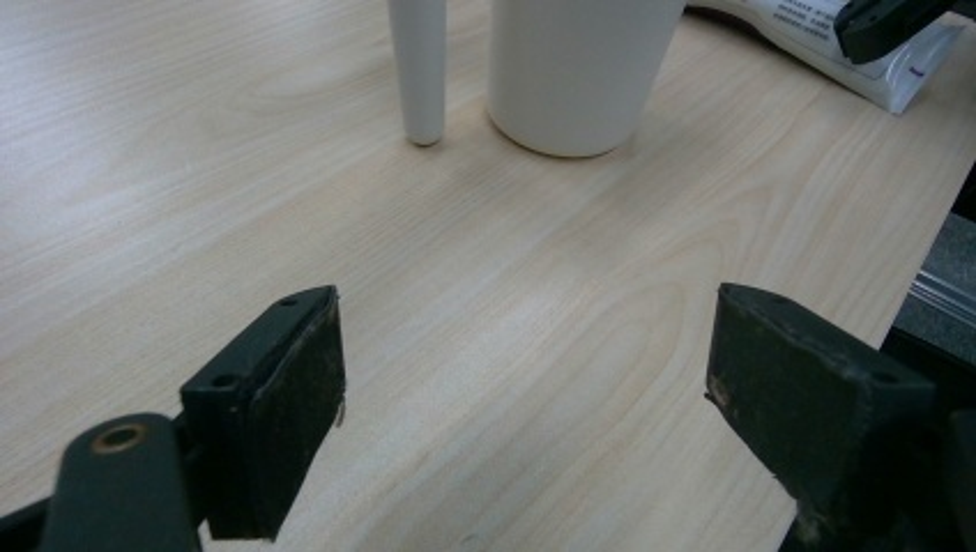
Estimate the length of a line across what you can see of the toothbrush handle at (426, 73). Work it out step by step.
True size ≈ 1.7 cm
Edge pixels: (399, 73), (445, 73)
Size in pixels = 445 - 399 = 46 px
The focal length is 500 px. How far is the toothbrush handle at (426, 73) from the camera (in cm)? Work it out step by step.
Depth = focal length * true size / size in pixels = 500 * 1.7 / 46 = 18.5 cm
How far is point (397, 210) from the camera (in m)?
0.191
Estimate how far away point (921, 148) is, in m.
0.249
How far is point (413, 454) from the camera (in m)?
0.135
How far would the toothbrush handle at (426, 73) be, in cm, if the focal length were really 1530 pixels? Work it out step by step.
Depth = focal length * true size / size in pixels = 1530 * 1.7 / 46 = 56.5 cm
